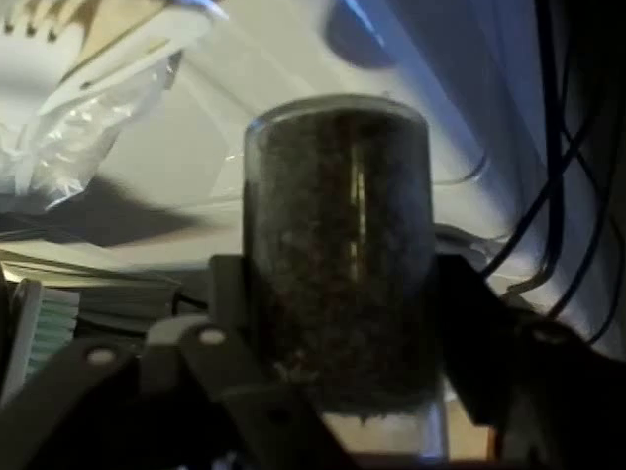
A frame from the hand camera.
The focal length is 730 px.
point column 353, row 73 camera range (m): 0.201
the bottle near column 341, row 189 range from camera (m): 0.148
point column 363, row 115 depth from viewpoint (m): 0.151
sensor-to-point column 557, row 286 distance (m): 0.425
spatial distance the bottle near column 341, row 189 to point column 523, row 282 (m): 0.261
point column 202, row 186 distance to camera (m): 0.282
